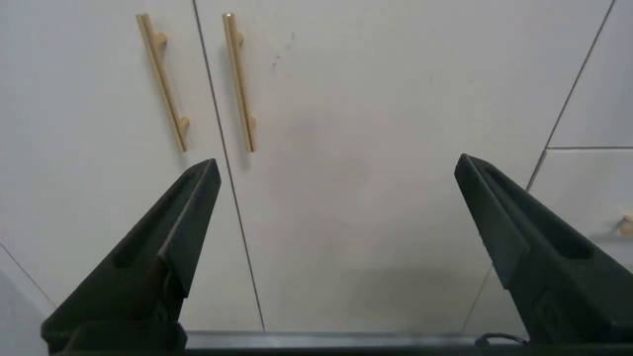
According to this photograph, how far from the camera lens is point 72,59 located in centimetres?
32.8

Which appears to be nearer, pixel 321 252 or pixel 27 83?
pixel 27 83

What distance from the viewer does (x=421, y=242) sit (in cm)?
49.4

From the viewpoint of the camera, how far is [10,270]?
549 mm

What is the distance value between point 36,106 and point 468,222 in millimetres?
571

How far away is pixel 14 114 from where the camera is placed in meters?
0.367

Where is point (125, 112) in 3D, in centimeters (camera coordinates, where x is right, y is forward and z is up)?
(-21.9, 36.5, 8.0)

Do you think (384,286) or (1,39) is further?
(384,286)

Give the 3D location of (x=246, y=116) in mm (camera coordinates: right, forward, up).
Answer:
(-78, 359, 73)

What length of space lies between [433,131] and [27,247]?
0.642 metres

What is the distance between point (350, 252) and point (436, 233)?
5.28 inches

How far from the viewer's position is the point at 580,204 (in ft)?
1.444

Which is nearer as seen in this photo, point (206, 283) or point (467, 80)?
point (467, 80)

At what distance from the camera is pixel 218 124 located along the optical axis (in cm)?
37.3

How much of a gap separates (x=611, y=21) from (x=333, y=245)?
408mm

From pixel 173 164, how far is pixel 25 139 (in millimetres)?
178

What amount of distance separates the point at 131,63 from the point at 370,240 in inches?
15.11

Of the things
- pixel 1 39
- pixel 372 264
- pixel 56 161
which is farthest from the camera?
pixel 372 264

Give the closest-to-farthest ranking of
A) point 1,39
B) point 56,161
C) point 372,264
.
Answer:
point 1,39, point 56,161, point 372,264

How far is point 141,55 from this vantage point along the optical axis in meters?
0.325

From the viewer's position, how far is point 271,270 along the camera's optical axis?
541mm

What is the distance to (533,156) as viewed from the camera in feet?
1.302

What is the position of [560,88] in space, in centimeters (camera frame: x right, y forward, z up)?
(26.4, 34.3, 10.1)
